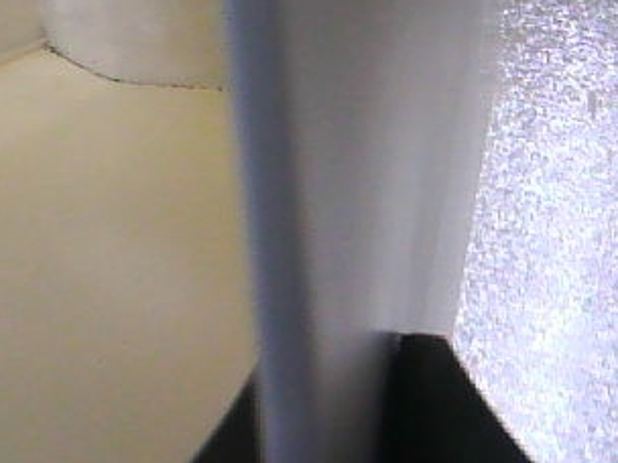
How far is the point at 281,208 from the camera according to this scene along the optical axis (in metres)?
0.060

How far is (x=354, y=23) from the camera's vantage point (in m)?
0.073

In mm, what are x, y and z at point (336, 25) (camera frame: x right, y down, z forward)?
(2, -14, 68)

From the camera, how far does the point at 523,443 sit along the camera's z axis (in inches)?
27.83

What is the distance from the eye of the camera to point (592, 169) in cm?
66.2

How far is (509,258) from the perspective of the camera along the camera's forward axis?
2.249 ft

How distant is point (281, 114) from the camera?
2.25 inches

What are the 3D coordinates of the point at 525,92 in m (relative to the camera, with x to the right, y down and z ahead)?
(0.145, -0.093, 0.661)

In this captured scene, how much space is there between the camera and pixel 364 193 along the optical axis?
0.285 feet

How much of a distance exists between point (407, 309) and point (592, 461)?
0.603 m

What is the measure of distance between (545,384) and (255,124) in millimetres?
669

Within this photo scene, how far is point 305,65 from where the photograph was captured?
0.060 m

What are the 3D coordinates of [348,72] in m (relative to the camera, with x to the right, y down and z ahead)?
(0.003, -0.012, 0.073)

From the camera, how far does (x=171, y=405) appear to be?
17.9 cm
